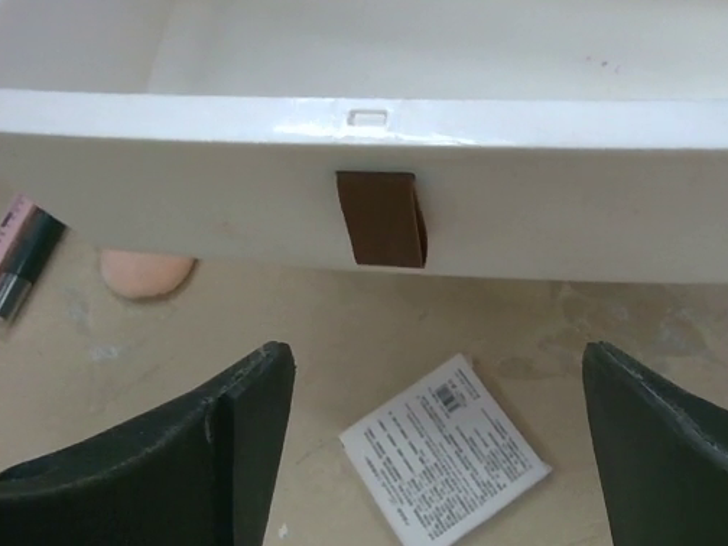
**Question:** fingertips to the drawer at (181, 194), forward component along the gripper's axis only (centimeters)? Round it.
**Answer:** 5 cm

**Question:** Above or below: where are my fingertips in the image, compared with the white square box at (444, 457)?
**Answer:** above

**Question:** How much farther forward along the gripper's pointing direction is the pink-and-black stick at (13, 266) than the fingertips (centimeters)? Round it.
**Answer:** 17 cm

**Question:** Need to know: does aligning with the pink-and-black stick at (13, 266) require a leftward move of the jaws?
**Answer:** yes

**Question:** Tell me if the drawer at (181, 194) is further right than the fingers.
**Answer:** no

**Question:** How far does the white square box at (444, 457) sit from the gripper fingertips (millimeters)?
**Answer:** 188 mm

